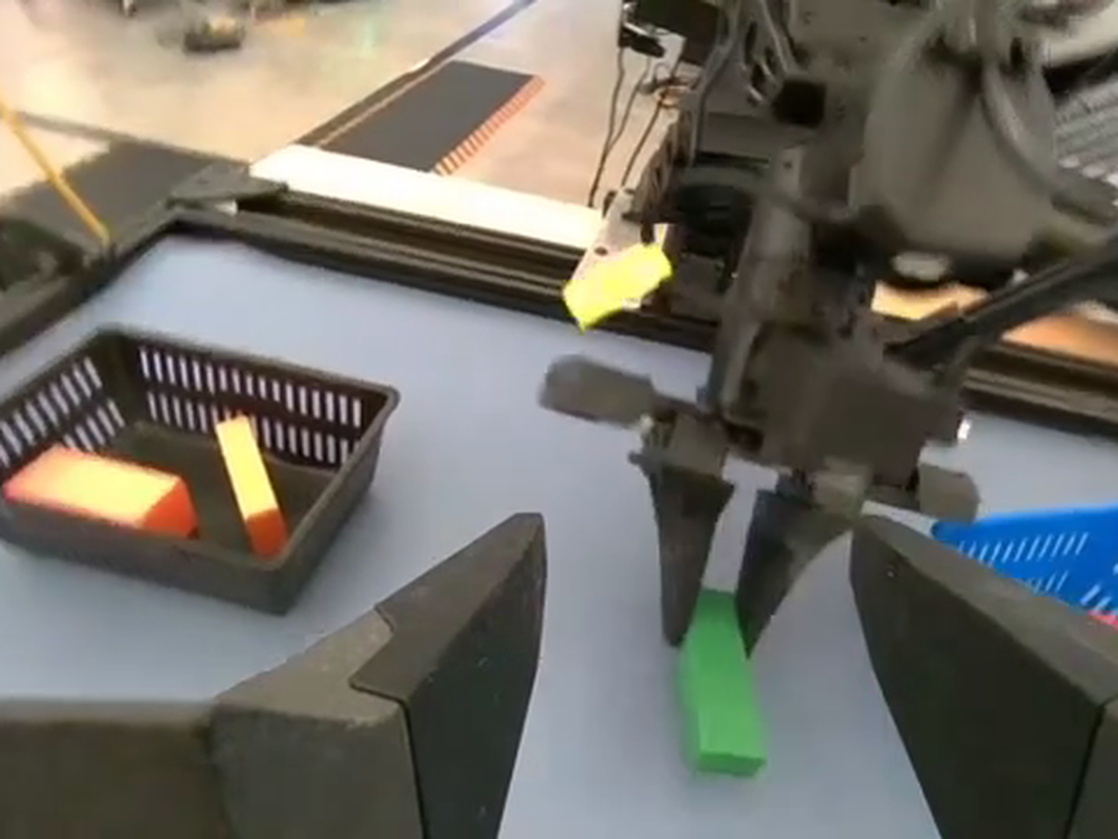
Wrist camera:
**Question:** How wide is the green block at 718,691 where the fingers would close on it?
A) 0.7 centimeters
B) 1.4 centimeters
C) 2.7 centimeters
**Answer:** C

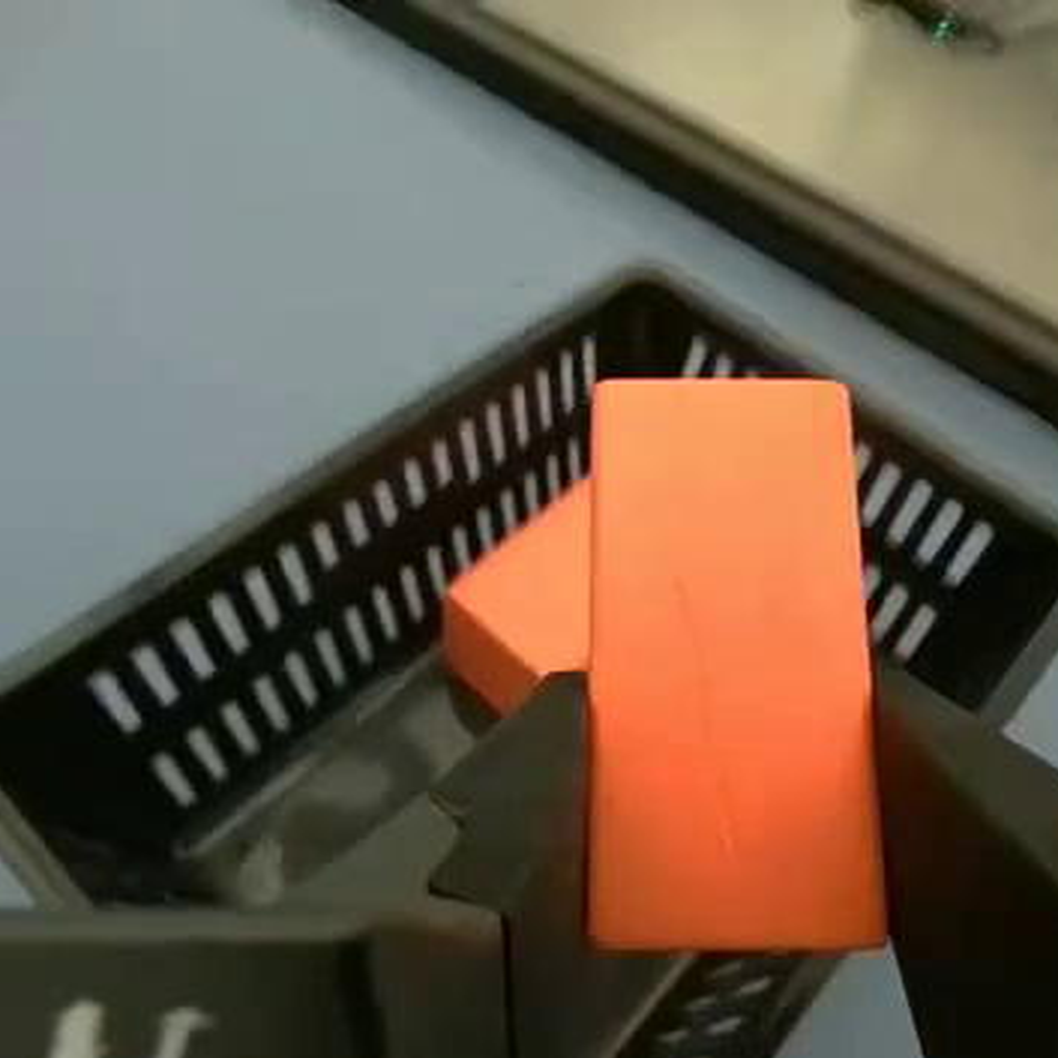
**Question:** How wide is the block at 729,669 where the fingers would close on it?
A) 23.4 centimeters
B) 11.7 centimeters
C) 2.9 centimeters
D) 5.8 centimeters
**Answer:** C

